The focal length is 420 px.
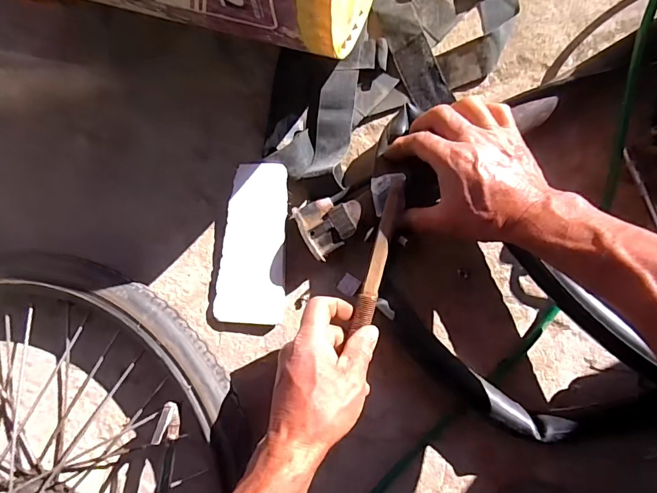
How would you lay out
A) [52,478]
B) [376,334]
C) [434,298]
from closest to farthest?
[376,334], [434,298], [52,478]

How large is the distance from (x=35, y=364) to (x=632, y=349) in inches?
24.87

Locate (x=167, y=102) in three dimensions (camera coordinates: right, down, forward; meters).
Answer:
(-0.191, -0.171, 0.501)

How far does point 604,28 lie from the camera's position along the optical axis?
426mm

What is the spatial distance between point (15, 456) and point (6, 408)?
0.057 m

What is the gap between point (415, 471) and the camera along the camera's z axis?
1.435ft

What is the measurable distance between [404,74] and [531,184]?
185 millimetres

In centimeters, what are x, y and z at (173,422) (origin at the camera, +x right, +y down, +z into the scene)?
(-15.8, 17.9, 42.8)

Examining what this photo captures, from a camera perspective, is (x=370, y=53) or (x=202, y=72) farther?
(x=202, y=72)

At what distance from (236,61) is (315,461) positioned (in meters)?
0.425

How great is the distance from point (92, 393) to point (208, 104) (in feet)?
1.201

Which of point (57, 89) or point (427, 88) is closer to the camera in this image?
point (427, 88)

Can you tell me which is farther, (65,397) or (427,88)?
(65,397)

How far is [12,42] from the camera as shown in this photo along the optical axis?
0.544 metres

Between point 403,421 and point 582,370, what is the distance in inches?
7.27

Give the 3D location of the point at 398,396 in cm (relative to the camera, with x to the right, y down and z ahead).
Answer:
(7.3, 15.5, 43.5)

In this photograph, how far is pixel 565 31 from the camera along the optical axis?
0.433 metres

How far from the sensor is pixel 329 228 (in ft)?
1.377

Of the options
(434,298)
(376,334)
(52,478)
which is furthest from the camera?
(52,478)

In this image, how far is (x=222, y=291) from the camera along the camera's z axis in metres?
0.466

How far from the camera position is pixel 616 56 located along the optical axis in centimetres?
40.0

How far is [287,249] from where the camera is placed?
0.457 metres

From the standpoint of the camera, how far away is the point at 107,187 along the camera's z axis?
501 mm
